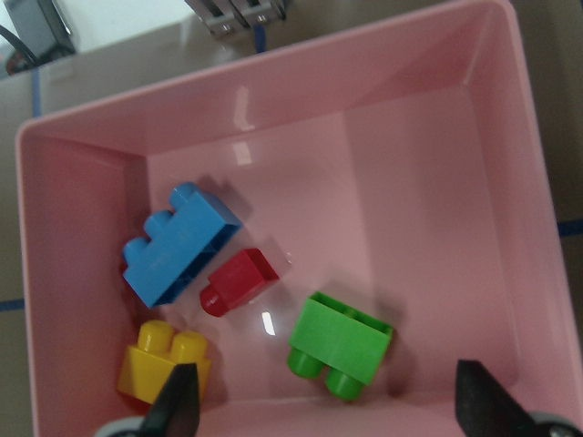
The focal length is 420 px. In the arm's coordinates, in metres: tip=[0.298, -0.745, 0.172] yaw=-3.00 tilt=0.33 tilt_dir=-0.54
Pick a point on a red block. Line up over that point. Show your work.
Red block: pixel (241, 278)
Where the gripper would land: (367, 314)
Error right in the image ≈ -0.091 m
Error up in the image ≈ 0.029 m
Image right, in the arm's axes = (cos(yaw), sin(yaw)) = (cos(-3.00), sin(-3.00)) = (-0.990, -0.141)
Image up, in the arm's axes = (-sin(yaw), cos(yaw)) = (0.141, -0.990)
Move = error right × image right + error up × image up = -0.091 × (-0.990, -0.141) + 0.029 × (0.141, -0.990) = (0.094, -0.016) m
New position = tip + move = (0.298, -0.745) + (0.094, -0.016) = (0.392, -0.761) m
Distance to move = √(0.094² + (-0.016)²) = 0.095 m
Already lined up (within 0.02 m)? 0.095 ≥ 0.02, so no
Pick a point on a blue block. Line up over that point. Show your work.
Blue block: pixel (189, 236)
Where the gripper would land: (367, 314)
Error right in the image ≈ -0.129 m
Error up in the image ≈ 0.062 m
Image right, in the arm's axes = (cos(yaw), sin(yaw)) = (cos(-3.00), sin(-3.00)) = (-0.990, -0.141)
Image up, in the arm's axes = (-sin(yaw), cos(yaw)) = (0.141, -0.990)
Move = error right × image right + error up × image up = -0.129 × (-0.990, -0.141) + 0.062 × (0.141, -0.990) = (0.136, -0.043) m
New position = tip + move = (0.298, -0.745) + (0.136, -0.043) = (0.434, -0.788) m
Distance to move = √(0.136² + (-0.043)²) = 0.143 m
Already lined up (within 0.02 m)? 0.143 ≥ 0.02, so no
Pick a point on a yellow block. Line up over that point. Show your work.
Yellow block: pixel (150, 360)
Where the gripper would land: (367, 314)
Error right in the image ≈ -0.168 m
Error up in the image ≈ -0.035 m
Image right, in the arm's axes = (cos(yaw), sin(yaw)) = (cos(-3.00), sin(-3.00)) = (-0.990, -0.141)
Image up, in the arm's axes = (-sin(yaw), cos(yaw)) = (0.141, -0.990)
Move = error right × image right + error up × image up = -0.168 × (-0.990, -0.141) + (-0.035) × (0.141, -0.990) = (0.161, 0.058) m
New position = tip + move = (0.298, -0.745) + (0.161, 0.058) = (0.459, -0.687) m
Distance to move = √(0.161² + 0.058²) = 0.171 m
Already lined up (within 0.02 m)? 0.171 ≥ 0.02, so no
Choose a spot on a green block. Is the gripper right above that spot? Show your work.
Green block: pixel (334, 336)
Where the gripper would land: (367, 314)
Error right in the image ≈ -0.021 m
Error up in the image ≈ -0.012 m
Image right, in the arm's axes = (cos(yaw), sin(yaw)) = (cos(-3.00), sin(-3.00)) = (-0.990, -0.141)
Image up, in the arm's axes = (-sin(yaw), cos(yaw)) = (0.141, -0.990)
Move = error right × image right + error up × image up = -0.021 × (-0.990, -0.141) + (-0.012) × (0.141, -0.990) = (0.019, 0.015) m
New position = tip + move = (0.298, -0.745) + (0.019, 0.015) = (0.317, -0.730) m
Distance to move = √(0.019² + 0.015²) = 0.024 m
Lined up (within 0.02 m)? 0.024 ≥ 0.02, so no
